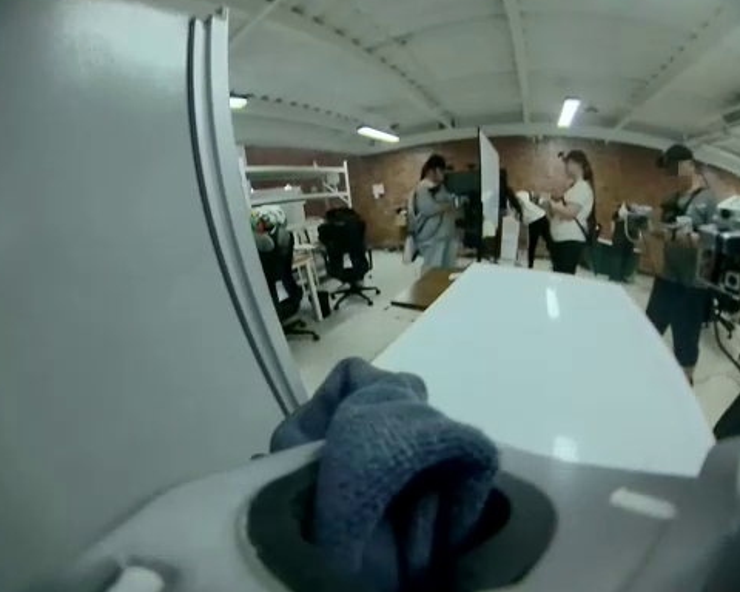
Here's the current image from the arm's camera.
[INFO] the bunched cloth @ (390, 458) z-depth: 0.054 metres
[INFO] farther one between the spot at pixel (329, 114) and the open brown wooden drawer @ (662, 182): no open brown wooden drawer in view
